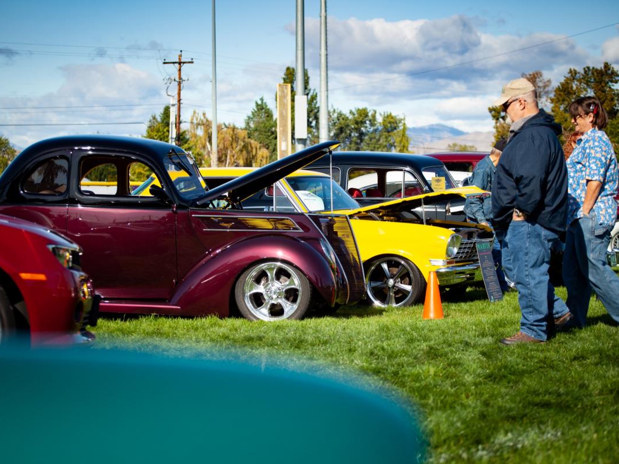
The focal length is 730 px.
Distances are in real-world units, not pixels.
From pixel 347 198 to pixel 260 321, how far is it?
3368 millimetres

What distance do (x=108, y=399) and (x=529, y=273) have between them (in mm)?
4630

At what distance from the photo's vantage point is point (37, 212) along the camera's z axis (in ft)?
21.9

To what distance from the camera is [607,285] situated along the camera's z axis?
5999 mm

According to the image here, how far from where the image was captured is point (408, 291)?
342 inches

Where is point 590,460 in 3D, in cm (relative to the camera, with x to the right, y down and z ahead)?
(118, 96, 304)

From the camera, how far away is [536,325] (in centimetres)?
555

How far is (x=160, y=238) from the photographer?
22.1 feet

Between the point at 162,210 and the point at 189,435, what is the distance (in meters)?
5.72

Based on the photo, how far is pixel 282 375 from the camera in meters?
1.43

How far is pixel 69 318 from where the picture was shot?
3.60m

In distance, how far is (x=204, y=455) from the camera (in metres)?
1.21

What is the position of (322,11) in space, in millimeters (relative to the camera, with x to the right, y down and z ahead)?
(340, -5612, 18501)

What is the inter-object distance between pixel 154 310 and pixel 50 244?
303cm

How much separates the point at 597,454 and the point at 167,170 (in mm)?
5073

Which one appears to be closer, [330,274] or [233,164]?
[330,274]

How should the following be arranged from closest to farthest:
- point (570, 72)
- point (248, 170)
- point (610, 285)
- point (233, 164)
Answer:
point (610, 285) < point (248, 170) < point (570, 72) < point (233, 164)

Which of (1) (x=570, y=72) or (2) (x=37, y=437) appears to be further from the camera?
(1) (x=570, y=72)

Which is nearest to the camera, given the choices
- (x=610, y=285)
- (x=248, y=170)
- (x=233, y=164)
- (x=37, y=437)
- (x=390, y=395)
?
(x=37, y=437)

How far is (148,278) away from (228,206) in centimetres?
165

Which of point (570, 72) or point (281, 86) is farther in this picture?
point (570, 72)

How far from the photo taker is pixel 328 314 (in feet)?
25.5

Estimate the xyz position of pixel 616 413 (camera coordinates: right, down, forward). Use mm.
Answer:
(1595, 946, 3778)
